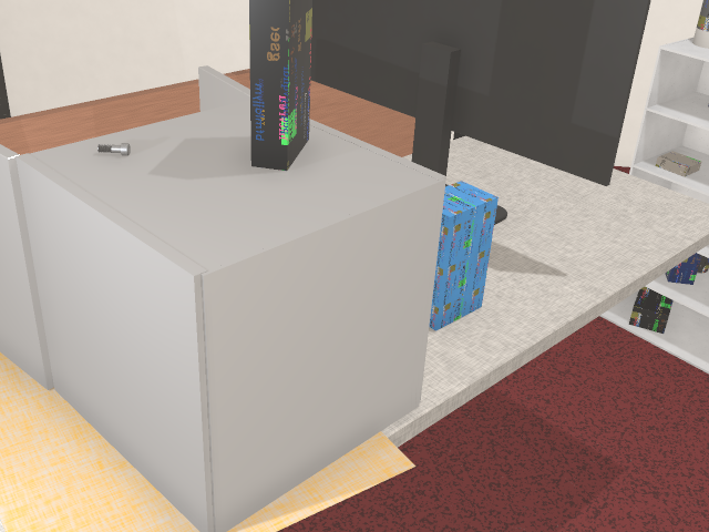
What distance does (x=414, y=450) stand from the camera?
188.5 cm

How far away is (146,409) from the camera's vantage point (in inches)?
30.32

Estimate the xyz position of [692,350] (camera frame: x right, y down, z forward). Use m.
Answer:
(0.943, 0.236, 2.276)

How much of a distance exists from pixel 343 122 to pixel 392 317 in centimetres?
102.1

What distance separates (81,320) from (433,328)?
460 millimetres

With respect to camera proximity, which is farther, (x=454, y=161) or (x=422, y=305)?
(x=454, y=161)

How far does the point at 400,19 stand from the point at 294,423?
2.496 feet

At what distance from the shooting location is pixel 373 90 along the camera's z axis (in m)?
1.394

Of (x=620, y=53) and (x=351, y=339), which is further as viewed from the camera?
(x=620, y=53)

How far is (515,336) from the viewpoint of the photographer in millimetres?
1080

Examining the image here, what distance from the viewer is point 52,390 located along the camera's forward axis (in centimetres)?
94.0

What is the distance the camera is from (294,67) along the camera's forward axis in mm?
770

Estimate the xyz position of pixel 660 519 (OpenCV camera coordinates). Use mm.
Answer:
(651, 538, 1739)

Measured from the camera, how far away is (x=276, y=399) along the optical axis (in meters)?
0.750

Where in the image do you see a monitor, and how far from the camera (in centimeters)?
[491,72], 121.7 centimeters

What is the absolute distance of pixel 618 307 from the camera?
8.050 ft

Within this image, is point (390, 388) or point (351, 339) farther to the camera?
point (390, 388)

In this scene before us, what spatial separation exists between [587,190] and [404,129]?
56.6 centimetres
